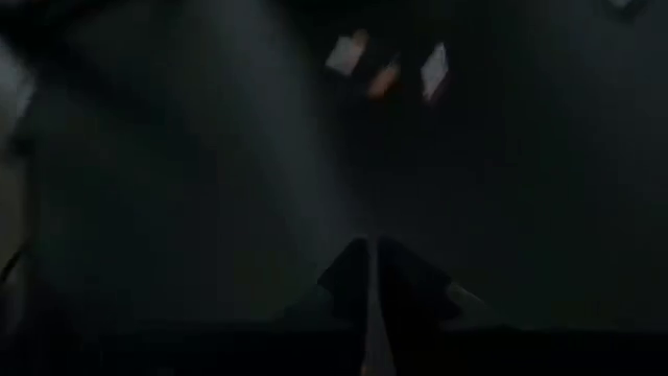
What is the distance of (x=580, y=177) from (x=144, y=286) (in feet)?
1.186

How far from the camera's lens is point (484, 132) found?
0.273 metres

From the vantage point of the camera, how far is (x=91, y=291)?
30.3 cm

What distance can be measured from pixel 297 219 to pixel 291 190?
2.7 centimetres

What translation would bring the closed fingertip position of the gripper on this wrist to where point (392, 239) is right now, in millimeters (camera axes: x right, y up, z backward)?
(32, -20, -151)

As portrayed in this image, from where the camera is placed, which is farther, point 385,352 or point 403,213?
point 403,213

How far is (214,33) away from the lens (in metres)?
0.384

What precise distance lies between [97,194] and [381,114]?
29.4 centimetres

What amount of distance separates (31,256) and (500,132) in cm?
45.2

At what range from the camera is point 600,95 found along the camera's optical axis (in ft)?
0.863

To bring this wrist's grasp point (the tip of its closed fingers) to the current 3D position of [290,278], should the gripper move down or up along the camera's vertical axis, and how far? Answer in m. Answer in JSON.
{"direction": "down", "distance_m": 0.051}

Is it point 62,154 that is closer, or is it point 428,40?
point 428,40

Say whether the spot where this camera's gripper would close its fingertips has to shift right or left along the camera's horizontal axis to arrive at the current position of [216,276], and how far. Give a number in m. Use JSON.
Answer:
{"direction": "left", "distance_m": 0.111}

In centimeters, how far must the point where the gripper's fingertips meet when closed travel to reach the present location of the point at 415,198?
16.7

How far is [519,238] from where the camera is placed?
9.49 inches

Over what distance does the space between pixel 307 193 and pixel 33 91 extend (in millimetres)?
401

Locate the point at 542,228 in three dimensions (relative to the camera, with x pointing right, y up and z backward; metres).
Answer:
(0.146, -0.027, -0.240)

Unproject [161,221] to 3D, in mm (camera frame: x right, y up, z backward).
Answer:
(-163, -30, -312)

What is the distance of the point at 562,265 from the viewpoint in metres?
0.229

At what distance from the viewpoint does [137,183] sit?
33.4 centimetres

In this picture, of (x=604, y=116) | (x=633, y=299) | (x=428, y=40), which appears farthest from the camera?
(x=428, y=40)

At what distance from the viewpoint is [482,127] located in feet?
0.903

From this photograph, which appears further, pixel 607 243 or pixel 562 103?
pixel 562 103

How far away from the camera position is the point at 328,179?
0.950 feet

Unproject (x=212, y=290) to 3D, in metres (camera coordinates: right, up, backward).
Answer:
(-0.102, -0.083, -0.278)

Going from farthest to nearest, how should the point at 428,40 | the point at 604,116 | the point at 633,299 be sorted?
the point at 428,40
the point at 604,116
the point at 633,299

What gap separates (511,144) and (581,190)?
0.058 metres
